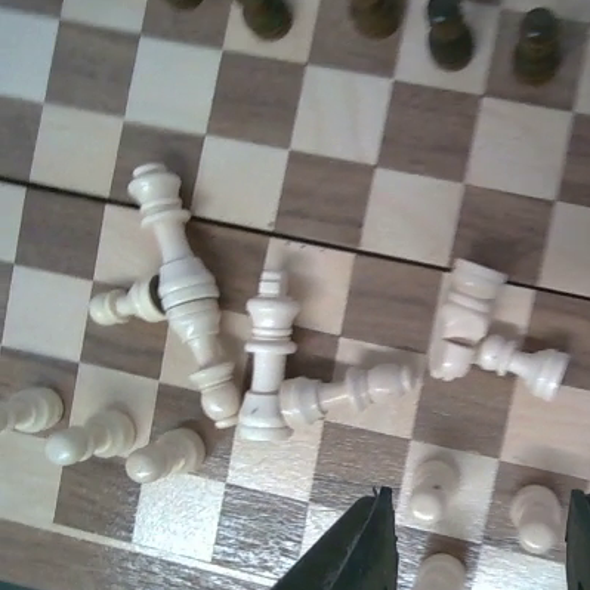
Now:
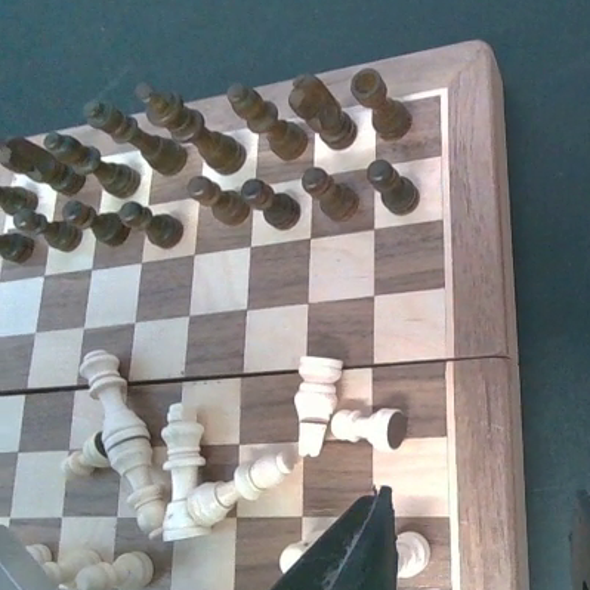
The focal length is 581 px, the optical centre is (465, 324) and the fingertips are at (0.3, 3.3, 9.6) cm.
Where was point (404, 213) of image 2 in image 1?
out of view
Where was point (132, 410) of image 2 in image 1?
[199, 258]
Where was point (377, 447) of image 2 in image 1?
[531, 389]
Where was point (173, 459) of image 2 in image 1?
[261, 341]
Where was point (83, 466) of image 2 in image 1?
[124, 315]
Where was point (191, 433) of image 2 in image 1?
[287, 314]
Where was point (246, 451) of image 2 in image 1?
[349, 348]
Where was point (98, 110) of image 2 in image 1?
out of view
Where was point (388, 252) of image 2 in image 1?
[585, 149]
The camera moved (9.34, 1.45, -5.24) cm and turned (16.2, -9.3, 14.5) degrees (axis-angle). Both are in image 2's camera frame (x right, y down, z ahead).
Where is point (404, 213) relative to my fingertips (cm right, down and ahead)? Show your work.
Match in image 1: out of view, so can't triangulate
Depth: about 24.4 cm
Right of the camera = (x - centre x) * depth / focal length = (404 - 465) * 24.4 / 581 = -2.6 cm
Down from the camera = (y - centre y) * depth / focal length = (213 - 324) * 24.4 / 581 = -4.7 cm
Offset = (right, down, depth) - fingertips = (-2.6, -4.7, 24.4) - (0.3, 3.3, 9.6) = (-2.9, -8.0, 14.8) cm
Is that point where the fingertips would close? no
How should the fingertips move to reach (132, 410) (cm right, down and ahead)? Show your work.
Match in image 1: (199, 258)
Lens distortion: small
With the camera's turn undone = (199, 258) rotated by (-16.2, 9.3, -14.5) degrees = (314, 476)
Disparity in x = 314 - 132 = 182 px
Pixels from centre = 314 - 465 = -151 px
Depth = (focal length * move right - pixels from centre * move ahead) / disparity = (581 * 9.34 - (-151) * (-5.24)) / 182 = (5426.54 - 791.24) / 182 = 4635.3 / 182 = 25.5 cm
Right of the camera: about -14.8 cm
Down from the camera: about 3.8 cm
Offset = (right, down, depth) - fingertips = (-14.8, 3.8, 25.5) - (0.3, 3.3, 9.6) = (-15.1, 0.5, 15.9) cm
Is that point where the fingertips would close? no
